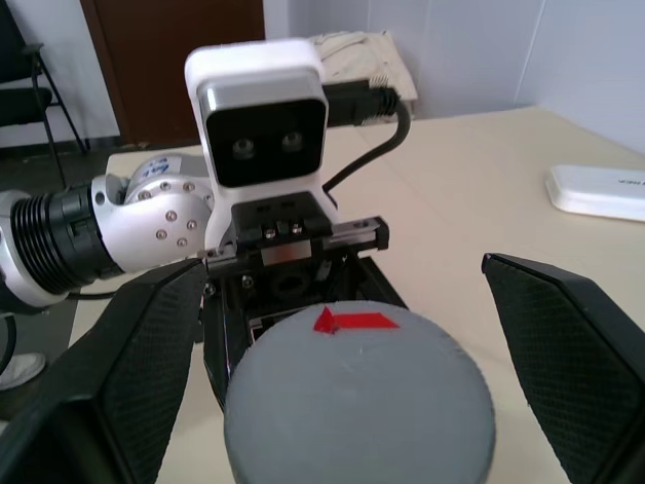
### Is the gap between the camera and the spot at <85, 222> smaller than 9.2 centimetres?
no

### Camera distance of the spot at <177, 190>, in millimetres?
222 millimetres

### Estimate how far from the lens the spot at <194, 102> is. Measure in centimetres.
13 centimetres

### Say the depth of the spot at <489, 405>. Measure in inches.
3 inches

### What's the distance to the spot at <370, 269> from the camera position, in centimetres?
17 centimetres

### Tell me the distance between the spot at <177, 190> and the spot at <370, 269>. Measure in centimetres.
12 centimetres

